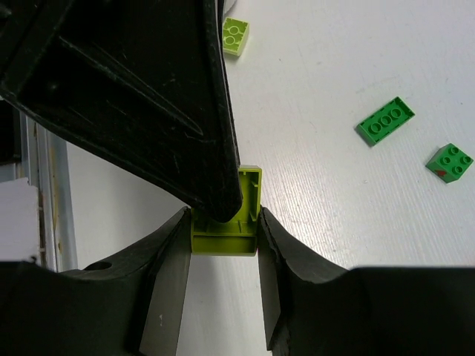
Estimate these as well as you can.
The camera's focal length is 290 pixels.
(1) Along the image's horizontal, which way should someone push the lime green lego seen at (234, 29) to move it toward the dark green brick seen at (383, 122), right or left? Answer in JSON.
Solution: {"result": "right"}
(2) With zero at the image's left edge, would a horizontal ruler reading at the lime green lego seen at (234, 29) exceed one at the dark green brick seen at (383, 122)? Answer in JSON.
Solution: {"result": "no"}
